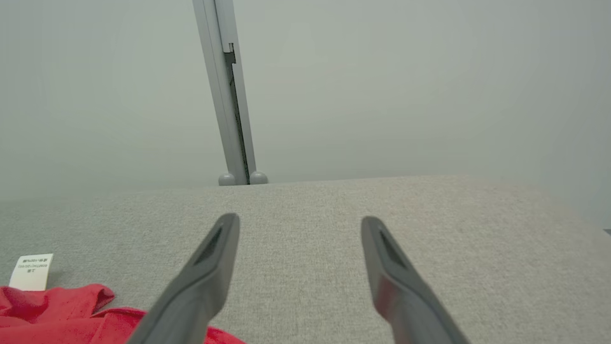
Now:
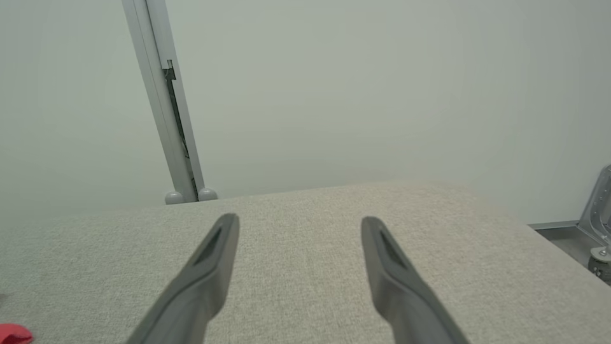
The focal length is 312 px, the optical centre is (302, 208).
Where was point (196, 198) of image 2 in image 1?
[247, 181]
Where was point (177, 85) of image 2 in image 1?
[237, 69]
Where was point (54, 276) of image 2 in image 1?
[129, 247]
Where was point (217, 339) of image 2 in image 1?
[284, 320]
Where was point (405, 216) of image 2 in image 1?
[470, 212]
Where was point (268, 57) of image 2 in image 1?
[328, 41]
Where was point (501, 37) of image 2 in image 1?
[583, 24]
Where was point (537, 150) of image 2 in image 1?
out of view
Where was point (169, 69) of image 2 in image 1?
[230, 53]
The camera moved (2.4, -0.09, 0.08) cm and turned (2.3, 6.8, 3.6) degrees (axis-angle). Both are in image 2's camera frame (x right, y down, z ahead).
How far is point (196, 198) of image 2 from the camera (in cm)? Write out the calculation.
Match in image 1: (247, 181)
Lens distortion: small
Without the rotation = (247, 181) rotated by (-2.3, -6.8, -3.6) degrees = (207, 198)
Parallax in x = 207 - 196 = 11 px
Pixels from centre = 207 - 302 = -95 px
Depth = (focal length × move right - pixels from centre × move ahead) / parallax = (312 × 2.4 - (-95) × 0.08) / 11 = (748.8 - (-7.6)) / 11 = 756.4 / 11 = 68.8 cm
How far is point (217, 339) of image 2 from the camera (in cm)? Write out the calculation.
Match in image 1: (284, 320)
Lens distortion: small
Without the rotation = (284, 320) rotated by (-2.3, -6.8, -3.6) degrees = (254, 338)
Parallax in x = 254 - 217 = 37 px
Pixels from centre = 254 - 302 = -48 px
Depth = (focal length × move right - pixels from centre × move ahead) / parallax = (312 × 2.4 - (-48) × 0.08) / 37 = (748.8 - (-3.84)) / 37 = 752.64 / 37 = 20.3 cm
